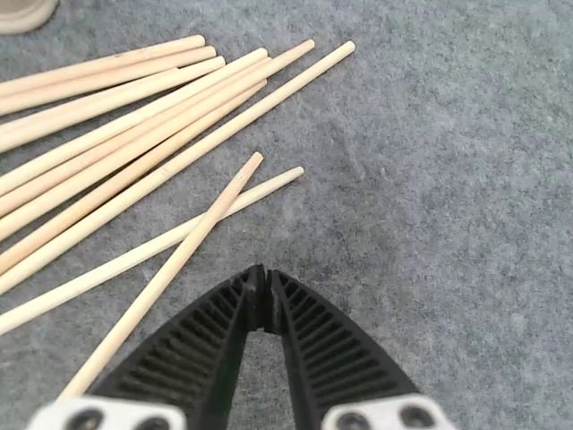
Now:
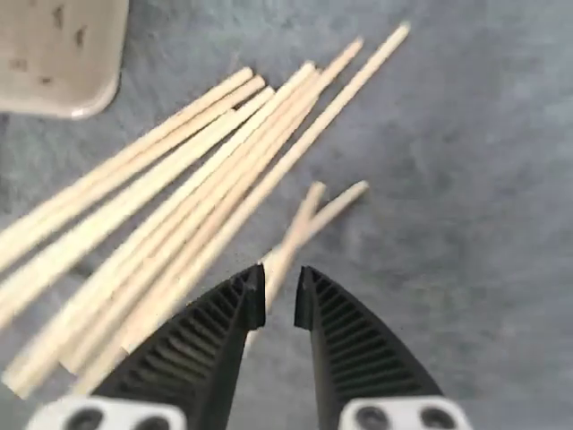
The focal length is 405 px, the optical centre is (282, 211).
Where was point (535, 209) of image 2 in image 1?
[454, 226]
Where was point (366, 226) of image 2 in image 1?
[297, 212]
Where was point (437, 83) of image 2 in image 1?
[374, 98]
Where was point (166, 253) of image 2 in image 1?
[62, 195]
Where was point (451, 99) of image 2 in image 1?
[386, 114]
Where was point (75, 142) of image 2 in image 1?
out of view
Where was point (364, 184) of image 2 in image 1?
[300, 170]
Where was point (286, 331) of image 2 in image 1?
hidden
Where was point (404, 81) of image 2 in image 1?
[346, 88]
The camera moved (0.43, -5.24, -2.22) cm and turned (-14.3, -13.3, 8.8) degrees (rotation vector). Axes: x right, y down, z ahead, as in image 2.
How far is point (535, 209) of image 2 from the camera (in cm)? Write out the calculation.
In image 1: (454, 226)
Lens distortion: small
Without the rotation = (454, 226) rotated by (14.3, 13.3, -8.8) degrees = (580, 78)
Shift in y = 78 - 209 = -131 px
Pixels from centre = 78 - 211 = -133 px
Depth = (focal length * move down - pixels from centre * move ahead) / shift = (405 * (-5.24) - (-133) * (-2.22)) / (-131) = (-2122.2 - 295.26) / (-131) = -2417.46 / (-131) = 18.5 cm
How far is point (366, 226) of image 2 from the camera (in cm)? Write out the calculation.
In image 1: (297, 212)
Lens distortion: small
Without the rotation = (297, 212) rotated by (14.3, 13.3, -8.8) degrees = (388, 97)
Shift in y = 97 - 226 = -129 px
Pixels from centre = 97 - 211 = -114 px
Depth = (focal length * move down - pixels from centre * move ahead) / shift = (405 * (-5.24) - (-114) * (-2.22)) / (-129) = (-2122.2 - 253.08) / (-129) = -2375.28 / (-129) = 18.4 cm
